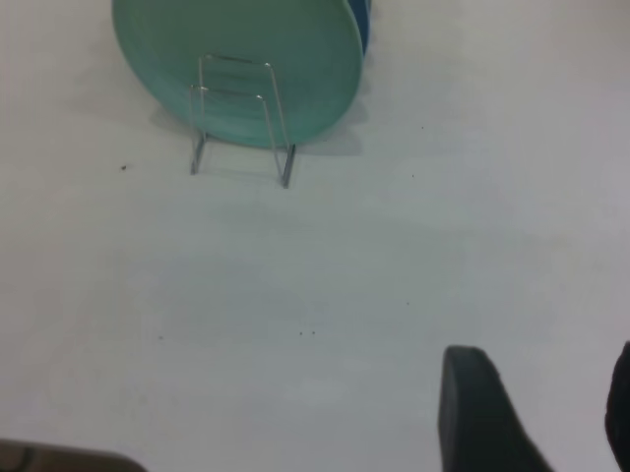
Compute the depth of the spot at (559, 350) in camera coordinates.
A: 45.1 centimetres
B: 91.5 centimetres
A: 45.1 centimetres
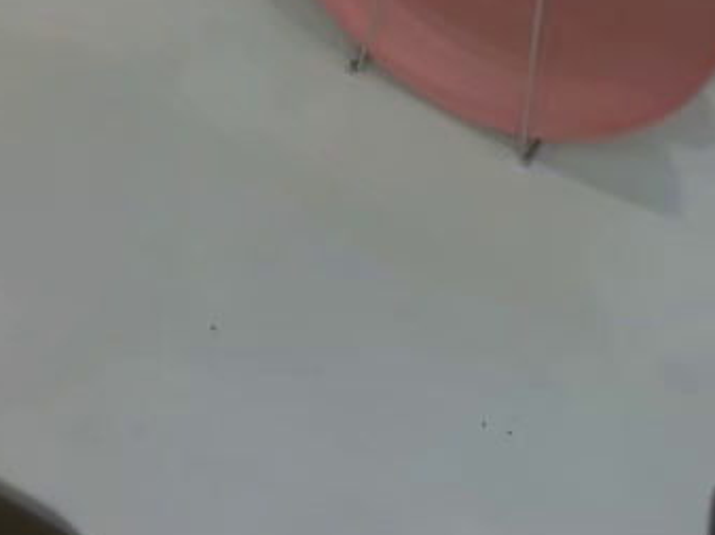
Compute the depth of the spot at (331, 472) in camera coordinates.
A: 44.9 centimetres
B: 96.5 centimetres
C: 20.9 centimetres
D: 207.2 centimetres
A: 44.9 centimetres
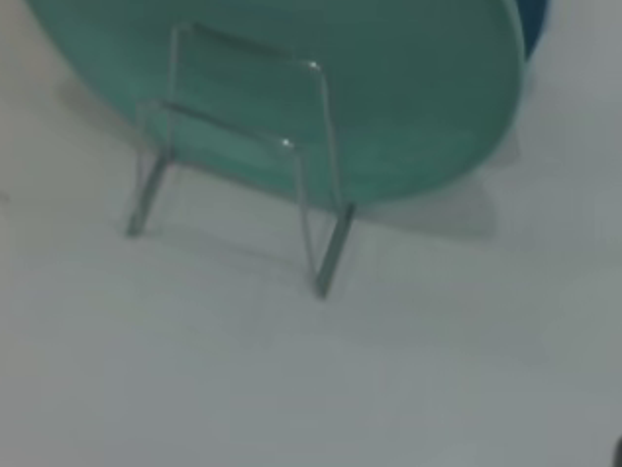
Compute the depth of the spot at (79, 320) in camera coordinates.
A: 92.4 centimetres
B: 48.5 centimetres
B: 48.5 centimetres
